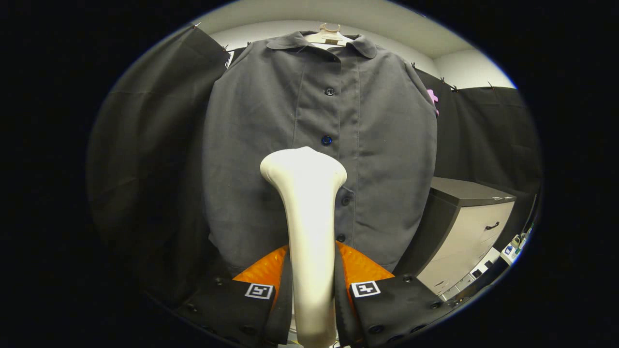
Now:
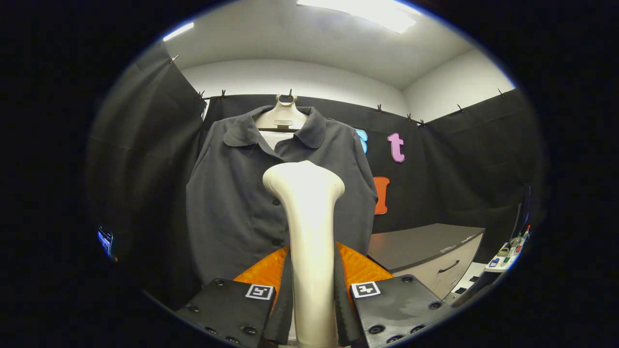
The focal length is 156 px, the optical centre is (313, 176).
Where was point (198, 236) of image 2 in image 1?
[217, 138]
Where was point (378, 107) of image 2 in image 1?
[412, 64]
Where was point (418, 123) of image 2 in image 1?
[451, 87]
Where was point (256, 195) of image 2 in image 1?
[305, 86]
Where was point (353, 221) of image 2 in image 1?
[416, 132]
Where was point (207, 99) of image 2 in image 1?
[231, 51]
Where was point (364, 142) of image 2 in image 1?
hidden
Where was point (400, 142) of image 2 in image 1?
[435, 98]
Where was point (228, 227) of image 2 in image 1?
[264, 123]
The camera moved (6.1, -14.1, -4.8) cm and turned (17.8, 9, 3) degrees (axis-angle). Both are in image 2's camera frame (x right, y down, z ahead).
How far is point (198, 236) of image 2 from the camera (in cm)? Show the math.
In image 1: (217, 138)
Lens distortion: too large to triangulate
Estimated depth ≈ 23.2 cm
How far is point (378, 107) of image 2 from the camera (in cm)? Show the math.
In image 1: (412, 64)
Lens distortion: too large to triangulate
Estimated depth ≈ 134.1 cm
